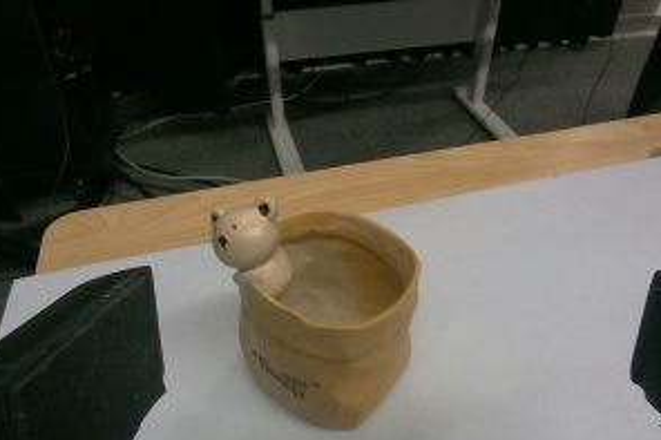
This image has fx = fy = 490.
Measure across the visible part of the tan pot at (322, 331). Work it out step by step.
Actual span ≈ 9.2 cm
Opposite edges: (280, 398), (383, 228)
Span in pixels = √((383 - 280)² + (398 - 228)²) = 199 px
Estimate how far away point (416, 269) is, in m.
0.200
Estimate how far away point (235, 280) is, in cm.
19.7
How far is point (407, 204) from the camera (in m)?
0.400
